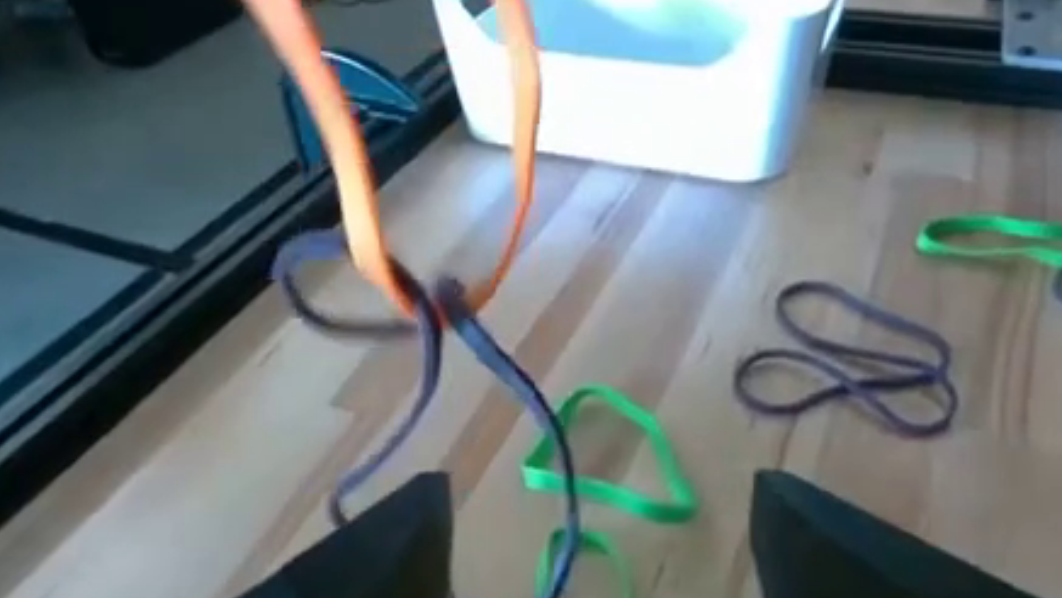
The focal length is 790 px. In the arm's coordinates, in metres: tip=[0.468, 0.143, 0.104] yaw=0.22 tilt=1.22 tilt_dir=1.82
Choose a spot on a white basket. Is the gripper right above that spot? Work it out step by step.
White basket: pixel (688, 15)
Where the gripper would land: below the image
Offset right in the image ≈ 0.074 m
Offset up in the image ≈ 0.423 m
Image right, in the arm's axes = (cos(yaw), sin(yaw)) = (cos(0.22), sin(0.22)) = (0.976, 0.218)
Image up, in the arm's axes = (-sin(yaw), cos(yaw)) = (-0.218, 0.976)
Move = offset right × image right + offset up × image up = 0.074 × (0.976, 0.218) + 0.423 × (-0.218, 0.976) = (-0.020, 0.429) m
Goal = tip + move = (0.468, 0.143) + (-0.020, 0.429) = (0.448, 0.572) m
Distance to move = √((-0.020)² + 0.429²) = 0.429 m
Lined up (within 0.02 m)? 0.429 ≥ 0.02, so no
